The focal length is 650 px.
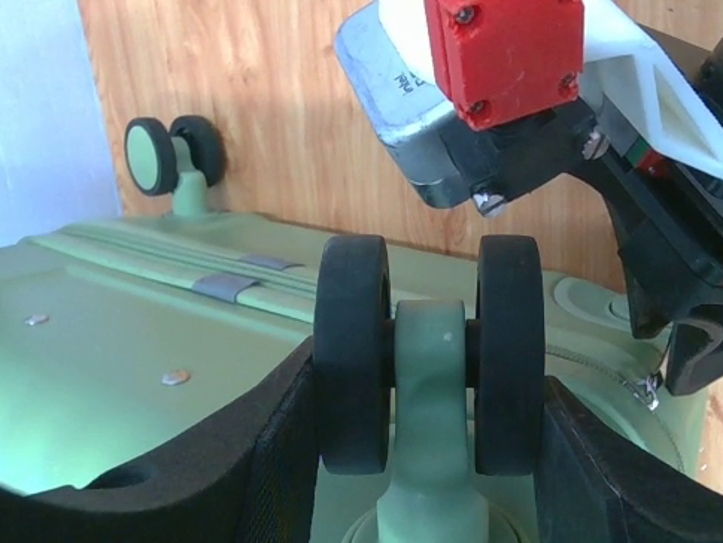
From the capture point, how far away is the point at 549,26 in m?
0.105

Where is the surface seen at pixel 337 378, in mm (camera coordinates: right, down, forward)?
(-4, 19, 118)

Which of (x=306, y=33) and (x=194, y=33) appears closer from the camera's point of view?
(x=306, y=33)

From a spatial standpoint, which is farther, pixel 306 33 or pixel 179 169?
pixel 179 169

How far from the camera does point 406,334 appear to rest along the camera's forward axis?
0.123 m

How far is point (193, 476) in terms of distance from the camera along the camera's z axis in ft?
0.267

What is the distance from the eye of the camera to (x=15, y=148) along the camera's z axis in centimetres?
53.8

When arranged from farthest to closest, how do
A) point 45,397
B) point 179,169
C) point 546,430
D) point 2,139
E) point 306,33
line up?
1. point 2,139
2. point 179,169
3. point 306,33
4. point 45,397
5. point 546,430

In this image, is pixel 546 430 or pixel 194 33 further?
pixel 194 33

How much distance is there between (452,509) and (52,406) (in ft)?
0.502

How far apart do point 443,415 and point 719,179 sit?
0.256 feet

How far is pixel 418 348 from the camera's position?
0.121 meters

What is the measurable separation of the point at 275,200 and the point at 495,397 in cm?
38.2

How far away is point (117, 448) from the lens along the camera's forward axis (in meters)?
0.196

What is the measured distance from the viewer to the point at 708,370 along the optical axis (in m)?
0.203

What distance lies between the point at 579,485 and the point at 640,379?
5.66 inches

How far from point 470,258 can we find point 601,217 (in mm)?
87

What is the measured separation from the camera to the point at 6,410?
0.766ft

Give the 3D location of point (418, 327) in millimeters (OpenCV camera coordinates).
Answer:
(11, 11, 123)

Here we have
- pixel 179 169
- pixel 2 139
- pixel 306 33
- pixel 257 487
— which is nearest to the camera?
pixel 257 487

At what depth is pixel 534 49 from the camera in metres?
0.105

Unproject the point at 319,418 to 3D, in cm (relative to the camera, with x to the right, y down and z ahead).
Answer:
(-0.7, 2.4, 10.8)

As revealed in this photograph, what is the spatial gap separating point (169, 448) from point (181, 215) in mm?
397
